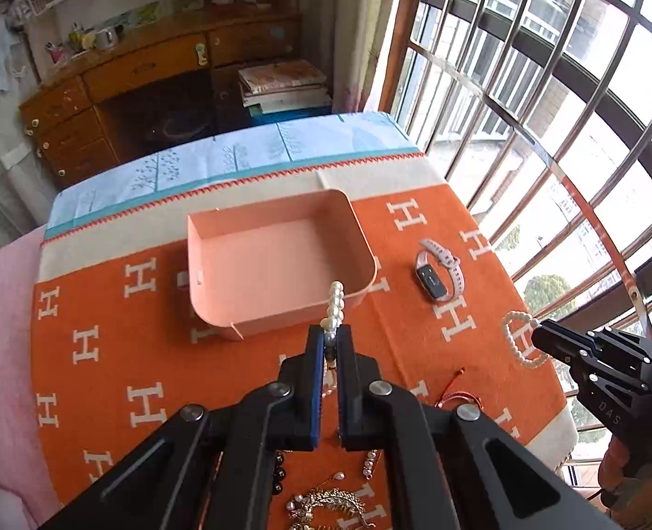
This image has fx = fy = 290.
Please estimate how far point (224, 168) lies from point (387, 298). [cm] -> around 29.3 cm
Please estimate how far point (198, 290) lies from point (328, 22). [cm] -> around 90.6 cm
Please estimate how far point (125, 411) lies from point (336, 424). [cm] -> around 22.1 cm
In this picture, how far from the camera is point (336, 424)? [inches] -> around 9.4 in
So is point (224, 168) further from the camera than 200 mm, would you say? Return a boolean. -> true
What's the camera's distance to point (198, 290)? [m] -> around 0.260 m
